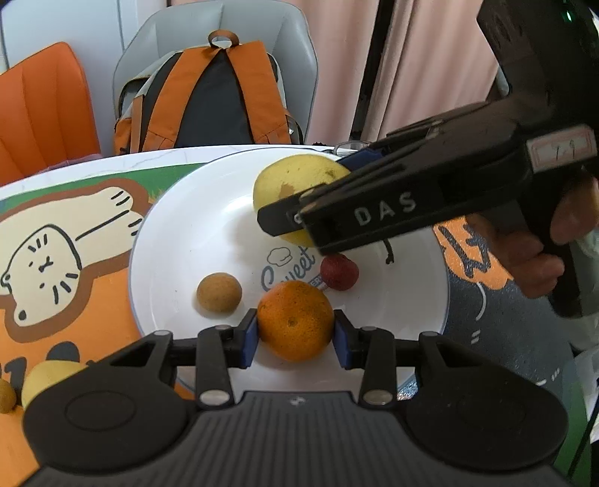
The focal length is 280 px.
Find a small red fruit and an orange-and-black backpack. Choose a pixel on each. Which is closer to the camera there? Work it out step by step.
Small red fruit: pixel (340, 272), depth ≈ 17.7 cm
Orange-and-black backpack: pixel (210, 101), depth ≈ 44.0 cm
Compare the depths: 17.7 < 44.0
Answer: small red fruit
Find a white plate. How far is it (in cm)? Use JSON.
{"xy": [180, 232], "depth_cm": 18.5}
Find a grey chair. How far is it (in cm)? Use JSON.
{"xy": [292, 45], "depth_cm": 46.5}
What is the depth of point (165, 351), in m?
0.082
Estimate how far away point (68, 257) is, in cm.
18.8
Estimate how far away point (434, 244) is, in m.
0.183
